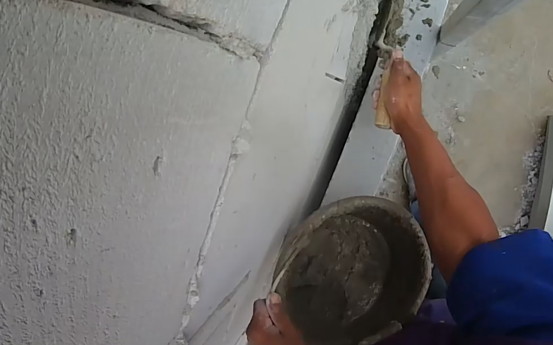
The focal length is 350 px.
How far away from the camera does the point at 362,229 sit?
65.5 cm

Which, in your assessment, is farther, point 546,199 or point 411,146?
point 546,199

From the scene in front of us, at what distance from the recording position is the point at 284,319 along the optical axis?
48.3cm

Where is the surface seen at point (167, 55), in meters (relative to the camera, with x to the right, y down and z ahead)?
(-0.042, -0.042, 0.120)

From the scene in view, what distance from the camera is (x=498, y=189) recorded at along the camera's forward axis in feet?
3.808

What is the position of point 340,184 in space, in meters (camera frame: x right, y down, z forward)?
(0.131, 0.027, 0.712)

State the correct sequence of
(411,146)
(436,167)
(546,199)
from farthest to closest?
(546,199)
(411,146)
(436,167)

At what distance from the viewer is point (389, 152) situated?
2.211 feet

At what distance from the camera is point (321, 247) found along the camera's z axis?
0.672 metres

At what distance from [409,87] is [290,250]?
31.2 centimetres

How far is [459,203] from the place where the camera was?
0.402 m

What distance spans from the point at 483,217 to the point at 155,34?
432 mm

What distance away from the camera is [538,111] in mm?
1046

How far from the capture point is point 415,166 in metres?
0.482

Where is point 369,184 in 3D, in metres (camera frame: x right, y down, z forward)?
(0.189, 0.027, 0.691)

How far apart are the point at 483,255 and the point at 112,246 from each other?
361 mm

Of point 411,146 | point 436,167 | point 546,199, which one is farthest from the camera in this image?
point 546,199

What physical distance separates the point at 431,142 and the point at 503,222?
1.023m

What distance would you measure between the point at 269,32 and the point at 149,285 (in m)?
0.171

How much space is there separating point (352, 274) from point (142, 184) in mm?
569

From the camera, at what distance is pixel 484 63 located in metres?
1.074
